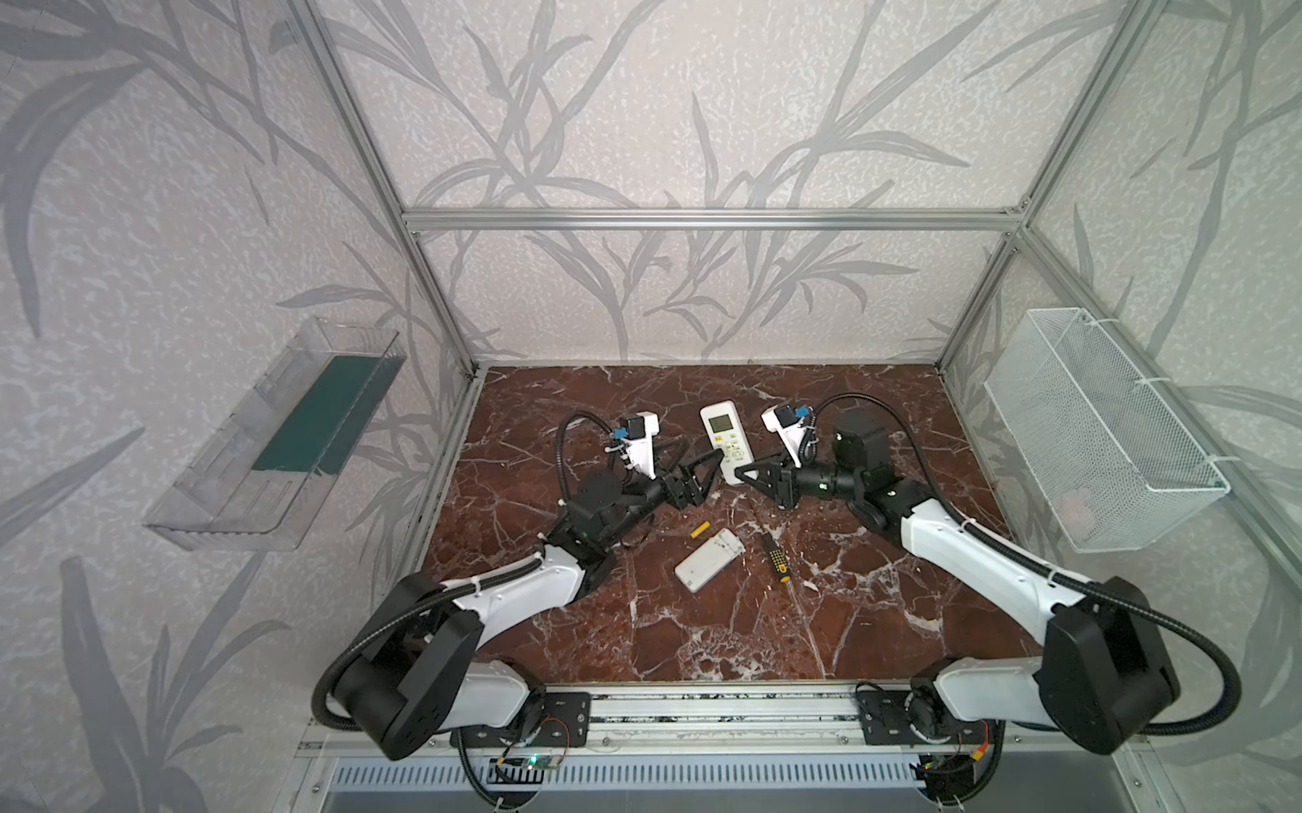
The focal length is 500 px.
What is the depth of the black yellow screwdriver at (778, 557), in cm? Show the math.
Opposite edges: (767, 532), (789, 582)
True size ≈ 9.9 cm
Size in the image = √((789 - 767)² + (582 - 532)²) = 55 px
Depth = focal length · true size / size in the image = 500 · 9.9 / 55 = 90.0 cm
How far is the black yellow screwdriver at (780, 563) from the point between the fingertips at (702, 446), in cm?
28.8
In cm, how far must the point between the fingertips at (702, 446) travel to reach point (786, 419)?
13.9
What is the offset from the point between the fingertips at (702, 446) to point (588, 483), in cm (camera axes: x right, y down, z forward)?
-15.0, 3.5, -14.2
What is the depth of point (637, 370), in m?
1.240
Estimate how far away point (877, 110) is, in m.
0.853
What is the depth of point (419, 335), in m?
1.082
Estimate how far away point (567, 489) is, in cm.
61.8
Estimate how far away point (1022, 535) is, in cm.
100.7
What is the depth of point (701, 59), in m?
0.791
